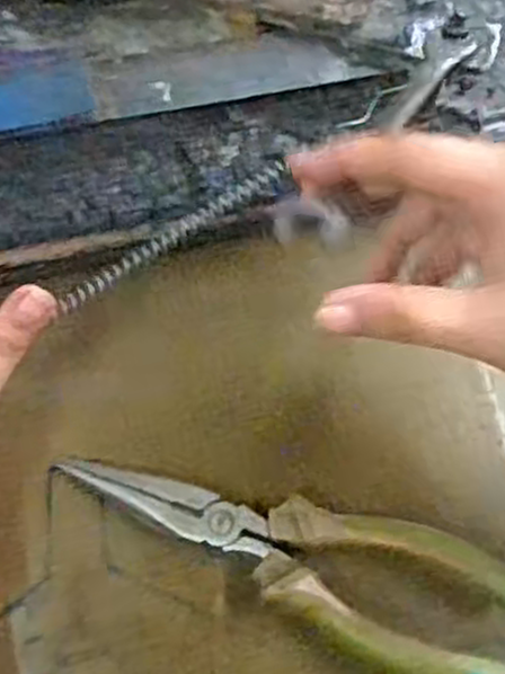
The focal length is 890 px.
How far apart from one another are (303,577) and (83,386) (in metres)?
0.13

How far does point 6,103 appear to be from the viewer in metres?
0.37

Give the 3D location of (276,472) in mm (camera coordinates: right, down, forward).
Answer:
(11, 59, 388)

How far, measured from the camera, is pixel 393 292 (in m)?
0.27

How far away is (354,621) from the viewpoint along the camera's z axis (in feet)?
1.13

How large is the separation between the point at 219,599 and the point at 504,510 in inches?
5.04

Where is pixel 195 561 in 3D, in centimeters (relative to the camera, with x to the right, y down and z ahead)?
(-2.4, 9.3, 36.9)

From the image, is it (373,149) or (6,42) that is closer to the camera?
(373,149)

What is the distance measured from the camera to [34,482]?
1.244 ft

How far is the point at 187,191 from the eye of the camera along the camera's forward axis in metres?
0.39

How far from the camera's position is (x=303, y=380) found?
399 millimetres

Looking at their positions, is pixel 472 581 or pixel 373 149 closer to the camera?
pixel 373 149

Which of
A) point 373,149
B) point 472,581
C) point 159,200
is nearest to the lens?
point 373,149

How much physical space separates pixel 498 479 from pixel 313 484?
0.08m

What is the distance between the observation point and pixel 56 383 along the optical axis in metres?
0.39

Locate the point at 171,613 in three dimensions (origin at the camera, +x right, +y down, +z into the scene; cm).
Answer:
(-3.3, 11.3, 36.5)

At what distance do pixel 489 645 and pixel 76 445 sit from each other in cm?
19.3

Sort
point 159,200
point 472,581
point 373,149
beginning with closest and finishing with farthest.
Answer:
point 373,149 → point 472,581 → point 159,200

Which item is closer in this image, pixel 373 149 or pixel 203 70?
pixel 373 149

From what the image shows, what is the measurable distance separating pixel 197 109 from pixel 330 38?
0.07 m

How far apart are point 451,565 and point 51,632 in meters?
0.16

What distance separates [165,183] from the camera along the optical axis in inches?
15.25

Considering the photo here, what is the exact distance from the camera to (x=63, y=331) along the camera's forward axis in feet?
1.29
